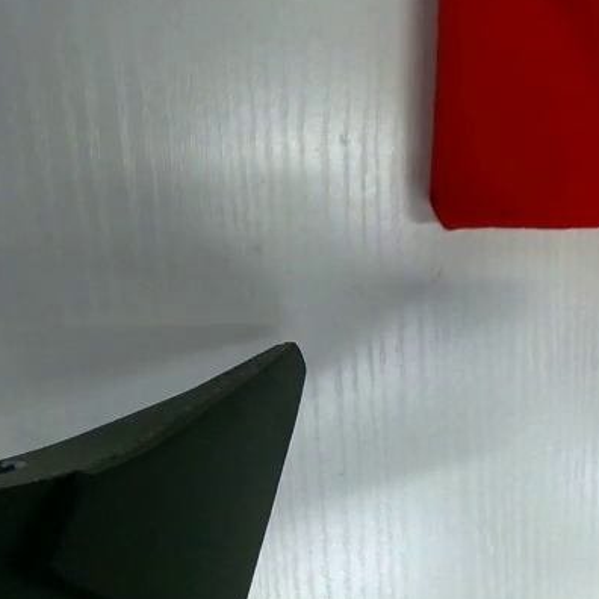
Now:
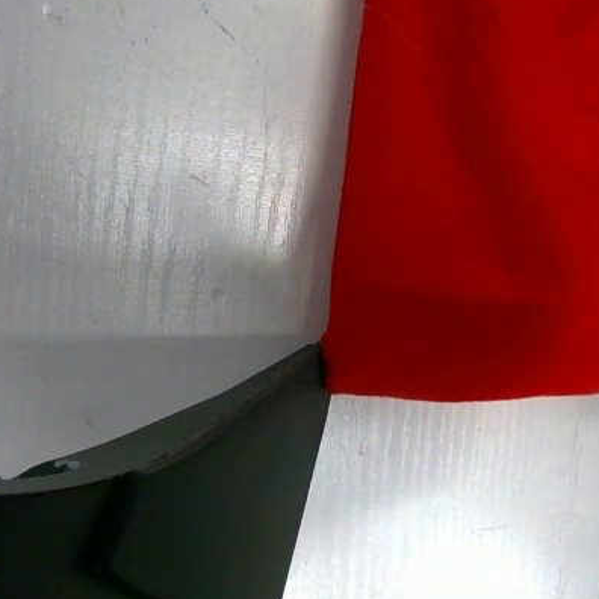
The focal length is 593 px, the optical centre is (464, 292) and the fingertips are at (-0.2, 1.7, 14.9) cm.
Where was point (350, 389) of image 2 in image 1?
[459, 223]
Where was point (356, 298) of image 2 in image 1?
[457, 138]
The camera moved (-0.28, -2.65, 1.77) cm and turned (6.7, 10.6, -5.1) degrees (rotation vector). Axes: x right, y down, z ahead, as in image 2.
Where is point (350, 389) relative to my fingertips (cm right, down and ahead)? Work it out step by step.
Match in image 1: (459, 223)
Lens distortion: small
Without the rotation = (459, 223) rotated by (-6.7, -10.6, 5.1) degrees = (351, 287)
Disparity in y = 287 - 389 = -102 px
Pixels from centre = 287 - 292 = -5 px
Depth = (focal length * move down - pixels from centre * move ahead) / disparity = (593 * (-2.65) - (-5) * 1.77) / (-102) = (-1571.45 - (-8.85)) / (-102) = -1562.6 / (-102) = 15.3 cm
Right of the camera = (x - centre x) * depth / focal length = (350 - 464) * 15.3 / 593 = -2.9 cm
Down from the camera = (y - centre y) * depth / focal length = (389 - 292) * 15.3 / 593 = 2.5 cm
From the fingertips = (right, down, depth) - fingertips = (-2.9, 2.5, 15.3) - (-0.2, 1.7, 14.9) = (-2.7, 0.8, 0.4) cm
Is that point where the fingertips would close? maybe
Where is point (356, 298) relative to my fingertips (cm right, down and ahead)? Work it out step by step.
Match in image 1: (457, 138)
Lens distortion: small
Without the rotation = (457, 138) rotated by (-6.7, -10.6, 5.1) degrees = (358, 203)
Disparity in y = 203 - 298 = -95 px
Pixels from centre = 203 - 292 = -89 px
Depth = (focal length * move down - pixels from centre * move ahead) / disparity = (593 * (-2.65) - (-89) * 1.77) / (-95) = (-1571.45 - (-157.53)) / (-95) = -1413.92 / (-95) = 14.9 cm
Right of the camera = (x - centre x) * depth / focal length = (356 - 464) * 14.9 / 593 = -2.7 cm
Down from the camera = (y - centre y) * depth / focal length = (298 - 292) * 14.9 / 593 = 0.2 cm
From the fingertips = (right, down, depth) - fingertips = (-2.7, 0.2, 14.9) - (-0.2, 1.7, 14.9) = (-2.5, -1.5, 0.0) cm
Is that point where the fingertips would close? maybe
